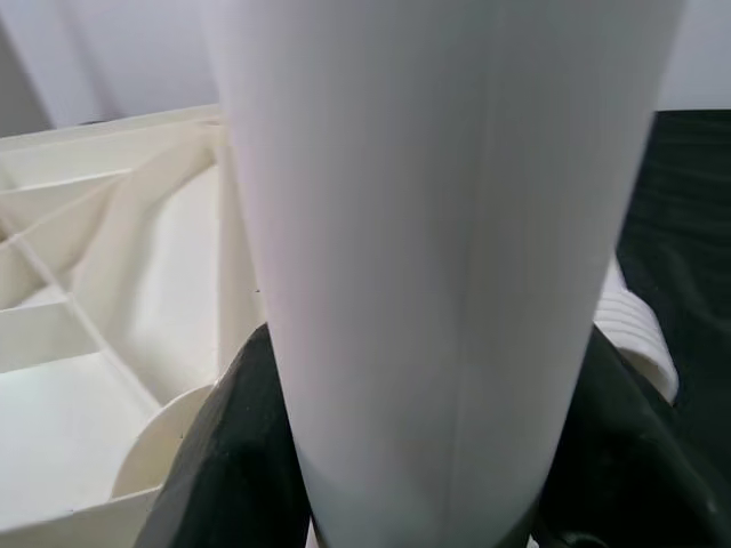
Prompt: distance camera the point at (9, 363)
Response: approx. 19.0 centimetres

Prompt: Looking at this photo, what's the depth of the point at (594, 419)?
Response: approx. 5.7 centimetres

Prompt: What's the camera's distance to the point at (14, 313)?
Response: approx. 20.7 centimetres

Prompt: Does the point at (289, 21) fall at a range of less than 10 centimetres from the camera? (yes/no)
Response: yes

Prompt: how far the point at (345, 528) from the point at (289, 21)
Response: approx. 6.0 centimetres

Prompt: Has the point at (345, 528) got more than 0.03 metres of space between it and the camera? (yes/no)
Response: yes

